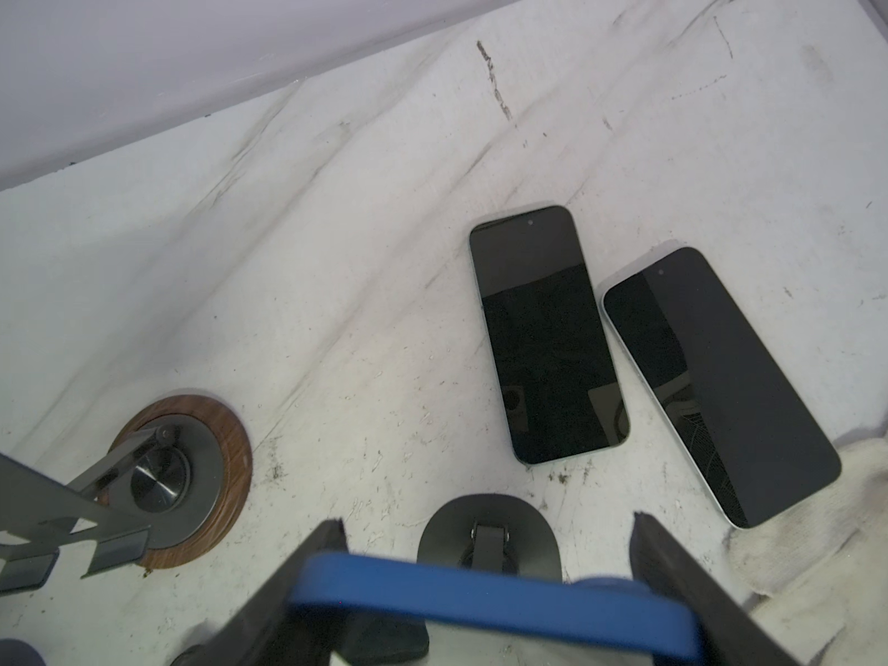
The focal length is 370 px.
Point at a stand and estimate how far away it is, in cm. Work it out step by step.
Pixel: (446, 541)
Endpoints: (427, 524), (556, 541)
Size in pixels = sqrt((556 - 427)^2 + (541 - 524)^2) = 130 px
Actual size ≈ 7.6 cm
Depth = focal length * actual size / size in pixels = 370 * 7.6 / 130 = 21.6 cm
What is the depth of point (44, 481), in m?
0.138
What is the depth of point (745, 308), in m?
0.238
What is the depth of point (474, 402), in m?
0.235
